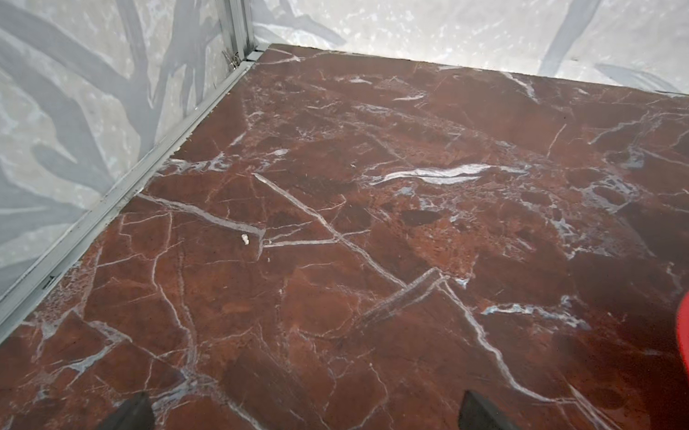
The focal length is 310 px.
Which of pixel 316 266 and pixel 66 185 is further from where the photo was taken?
pixel 66 185

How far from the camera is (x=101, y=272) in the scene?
17.5 centimetres

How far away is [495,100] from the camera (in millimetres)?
335

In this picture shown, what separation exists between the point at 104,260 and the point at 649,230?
1.178 feet

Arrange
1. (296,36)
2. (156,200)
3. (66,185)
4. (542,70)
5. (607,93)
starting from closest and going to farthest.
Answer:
1. (156,200)
2. (66,185)
3. (607,93)
4. (542,70)
5. (296,36)

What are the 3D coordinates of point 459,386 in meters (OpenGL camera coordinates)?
(0.055, -0.078, -0.155)

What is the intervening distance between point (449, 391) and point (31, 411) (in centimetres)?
20.1

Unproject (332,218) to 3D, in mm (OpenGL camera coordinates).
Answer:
(-10, -3, -219)

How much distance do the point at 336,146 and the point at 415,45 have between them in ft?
0.72

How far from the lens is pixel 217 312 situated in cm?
16.6

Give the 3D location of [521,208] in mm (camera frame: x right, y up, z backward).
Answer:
(124, 3, -239)

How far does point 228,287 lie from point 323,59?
29.8cm

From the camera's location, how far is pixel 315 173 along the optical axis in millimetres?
248

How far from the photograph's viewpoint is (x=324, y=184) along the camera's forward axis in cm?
24.1

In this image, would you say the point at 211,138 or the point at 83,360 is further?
the point at 211,138

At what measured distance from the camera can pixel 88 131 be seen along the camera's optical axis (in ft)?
0.84

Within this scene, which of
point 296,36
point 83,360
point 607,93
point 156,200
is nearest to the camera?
point 83,360

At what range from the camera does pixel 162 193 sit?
0.725 feet

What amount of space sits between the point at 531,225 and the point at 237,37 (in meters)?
0.41

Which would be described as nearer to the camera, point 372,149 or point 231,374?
point 231,374

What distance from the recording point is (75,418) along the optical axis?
4.94 inches

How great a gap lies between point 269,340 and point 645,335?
0.20 meters

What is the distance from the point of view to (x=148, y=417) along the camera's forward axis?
8.3 cm
